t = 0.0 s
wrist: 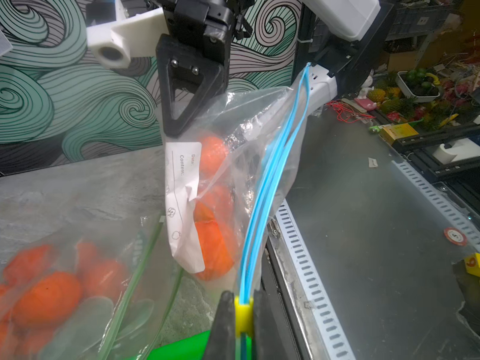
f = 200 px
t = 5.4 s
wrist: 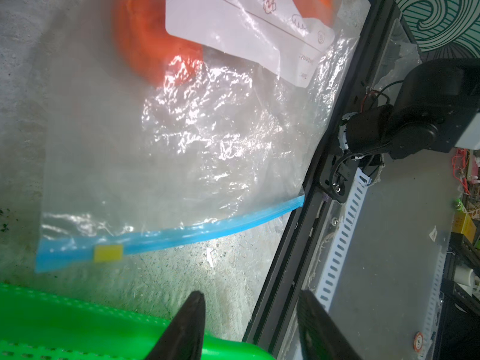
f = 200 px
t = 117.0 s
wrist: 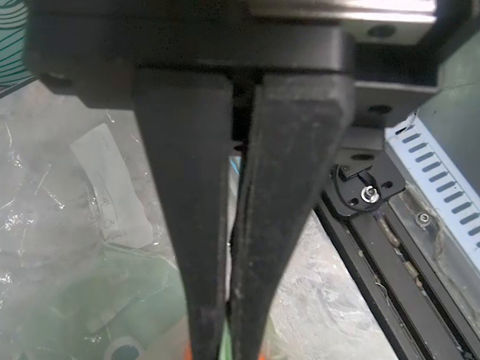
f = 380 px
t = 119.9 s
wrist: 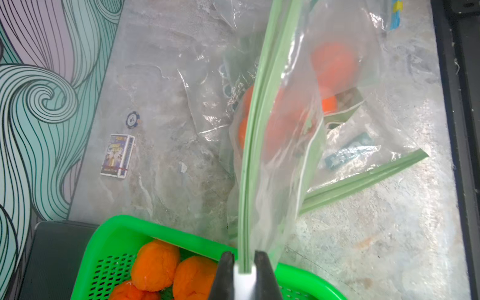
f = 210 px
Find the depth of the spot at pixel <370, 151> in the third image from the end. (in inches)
10.9 inches
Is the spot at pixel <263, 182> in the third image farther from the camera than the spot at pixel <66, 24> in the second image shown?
nope
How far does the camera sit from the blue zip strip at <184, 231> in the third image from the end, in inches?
8.4 inches
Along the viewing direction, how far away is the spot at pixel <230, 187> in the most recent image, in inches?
13.9 inches
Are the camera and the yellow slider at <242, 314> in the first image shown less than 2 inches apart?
nope
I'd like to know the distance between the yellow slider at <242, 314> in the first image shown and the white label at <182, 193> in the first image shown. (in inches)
4.6 inches
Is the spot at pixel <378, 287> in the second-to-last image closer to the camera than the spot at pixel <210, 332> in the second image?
nope
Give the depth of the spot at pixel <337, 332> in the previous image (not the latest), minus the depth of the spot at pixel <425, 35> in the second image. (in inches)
-3.5 inches
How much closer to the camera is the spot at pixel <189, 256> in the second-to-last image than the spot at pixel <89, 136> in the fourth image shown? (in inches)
17.8 inches
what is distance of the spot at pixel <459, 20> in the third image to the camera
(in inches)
3.4 inches
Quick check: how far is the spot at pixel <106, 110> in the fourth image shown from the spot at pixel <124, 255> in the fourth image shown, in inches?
13.3 inches
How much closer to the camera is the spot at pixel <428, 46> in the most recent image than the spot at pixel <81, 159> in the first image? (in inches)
16.6 inches
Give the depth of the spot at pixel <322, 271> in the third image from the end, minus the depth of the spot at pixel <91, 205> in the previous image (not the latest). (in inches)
-4.5 inches
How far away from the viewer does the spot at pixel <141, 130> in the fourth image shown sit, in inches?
18.2 inches
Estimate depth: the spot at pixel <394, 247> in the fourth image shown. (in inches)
10.0 inches
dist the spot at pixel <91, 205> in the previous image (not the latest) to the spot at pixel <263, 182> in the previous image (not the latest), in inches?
14.4 inches
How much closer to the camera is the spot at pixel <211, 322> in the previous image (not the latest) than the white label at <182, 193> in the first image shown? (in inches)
3.5 inches
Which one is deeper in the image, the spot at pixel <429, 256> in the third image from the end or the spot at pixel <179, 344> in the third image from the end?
the spot at pixel <429, 256> in the third image from the end
